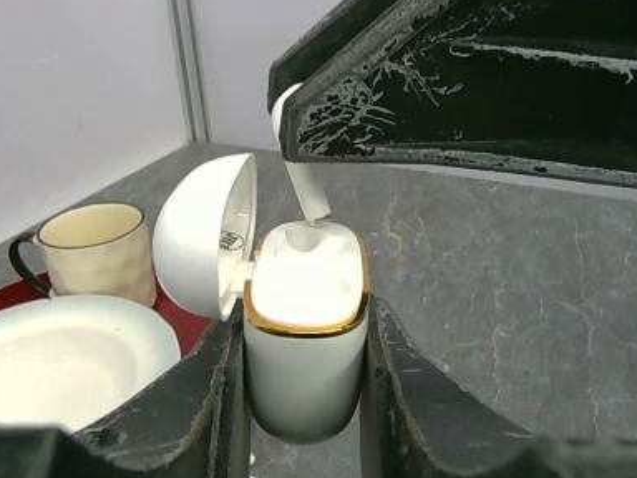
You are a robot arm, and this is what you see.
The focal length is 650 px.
Query: How far does the camera sit from the point at <485, 269>?
Result: 62.0 cm
Query: How far from the camera would you say the point at <455, 186> is?
Result: 79.7 cm
Query: Compare the depth of the point at <53, 233> and the point at <354, 90>; which is closer to the camera?
Result: the point at <354, 90>
Query: For this image, determine the depth of the point at <345, 239>.
Result: 13.0 cm
Query: How far into the scene is the point at <4, 102>, counting from the camera?
Result: 74.2 cm
